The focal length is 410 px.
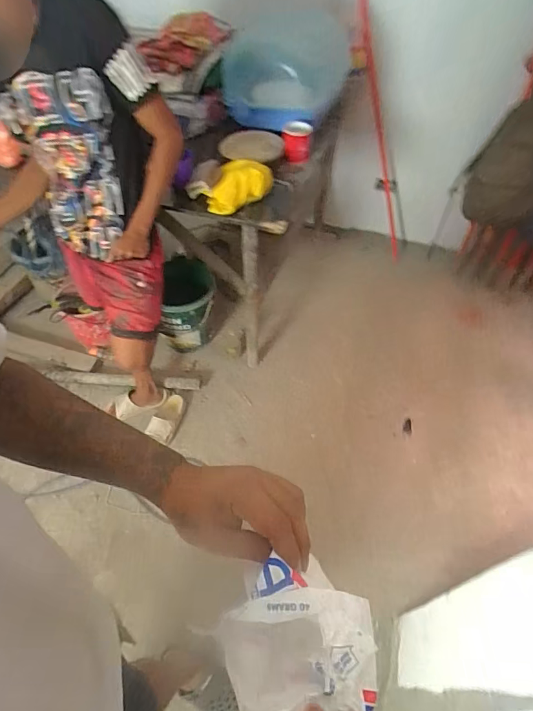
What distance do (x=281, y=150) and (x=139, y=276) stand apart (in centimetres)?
69.4

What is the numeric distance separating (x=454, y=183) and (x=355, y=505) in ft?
5.433

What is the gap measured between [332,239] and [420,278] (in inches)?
20.83

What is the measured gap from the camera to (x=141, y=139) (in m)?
1.072

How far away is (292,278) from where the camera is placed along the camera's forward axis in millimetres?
2213

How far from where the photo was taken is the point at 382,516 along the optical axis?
4.749ft

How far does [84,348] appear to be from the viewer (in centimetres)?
186.8

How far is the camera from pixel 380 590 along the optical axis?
129.7cm

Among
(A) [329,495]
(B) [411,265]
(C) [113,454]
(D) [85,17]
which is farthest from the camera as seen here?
(B) [411,265]

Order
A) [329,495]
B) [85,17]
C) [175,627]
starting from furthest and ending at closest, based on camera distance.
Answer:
[329,495], [175,627], [85,17]

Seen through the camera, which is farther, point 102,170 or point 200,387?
point 200,387

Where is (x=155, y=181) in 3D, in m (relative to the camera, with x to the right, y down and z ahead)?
(-0.313, -0.486, 1.164)

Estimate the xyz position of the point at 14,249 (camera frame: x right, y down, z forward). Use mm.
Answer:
(-1296, -542, 2090)

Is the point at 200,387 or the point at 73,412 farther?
the point at 200,387

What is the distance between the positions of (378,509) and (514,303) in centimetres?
141.8

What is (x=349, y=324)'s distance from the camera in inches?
81.98

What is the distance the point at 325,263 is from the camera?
2.266m

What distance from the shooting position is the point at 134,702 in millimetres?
591

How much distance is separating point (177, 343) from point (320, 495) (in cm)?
90.0

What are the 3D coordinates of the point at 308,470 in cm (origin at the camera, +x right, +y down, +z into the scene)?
(15.6, 43.5, 155.6)

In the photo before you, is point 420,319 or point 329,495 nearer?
point 329,495

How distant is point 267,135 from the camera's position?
148.1 cm

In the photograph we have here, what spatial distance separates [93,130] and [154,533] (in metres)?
1.236
